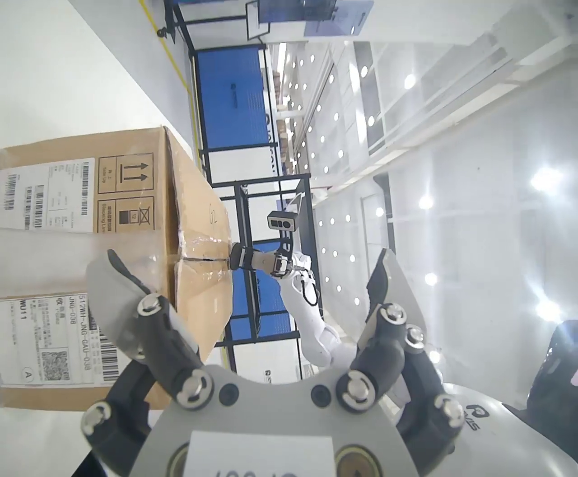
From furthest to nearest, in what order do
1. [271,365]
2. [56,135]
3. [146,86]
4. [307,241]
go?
[271,365], [146,86], [307,241], [56,135]

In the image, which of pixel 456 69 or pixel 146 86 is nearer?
pixel 146 86

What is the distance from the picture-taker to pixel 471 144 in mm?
3940

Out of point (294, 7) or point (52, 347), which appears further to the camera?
point (294, 7)

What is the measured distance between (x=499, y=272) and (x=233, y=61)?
5602 mm

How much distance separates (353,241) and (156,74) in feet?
18.29

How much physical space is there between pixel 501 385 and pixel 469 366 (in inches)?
22.77

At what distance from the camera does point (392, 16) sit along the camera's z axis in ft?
9.01

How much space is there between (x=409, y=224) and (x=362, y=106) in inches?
108.41

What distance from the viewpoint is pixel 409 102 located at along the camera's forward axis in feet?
13.14

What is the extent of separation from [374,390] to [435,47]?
5460mm

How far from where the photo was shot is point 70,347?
6.40 inches

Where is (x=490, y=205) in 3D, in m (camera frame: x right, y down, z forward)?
(3.900, -0.678, 3.711)

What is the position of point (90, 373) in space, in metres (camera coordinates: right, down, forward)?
(-0.149, 0.106, 0.162)

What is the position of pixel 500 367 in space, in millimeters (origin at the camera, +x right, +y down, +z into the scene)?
(3810, 2122, 3322)

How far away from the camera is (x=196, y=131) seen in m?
3.03

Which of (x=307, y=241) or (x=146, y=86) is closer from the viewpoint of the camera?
(x=307, y=241)

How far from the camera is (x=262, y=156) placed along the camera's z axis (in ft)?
10.39

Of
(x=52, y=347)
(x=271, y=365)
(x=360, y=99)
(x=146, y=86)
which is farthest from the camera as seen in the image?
(x=360, y=99)

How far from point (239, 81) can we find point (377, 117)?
3.02 m

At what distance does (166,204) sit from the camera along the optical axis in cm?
18.2

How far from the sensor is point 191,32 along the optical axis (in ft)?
8.96

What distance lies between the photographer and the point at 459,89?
368.9 cm
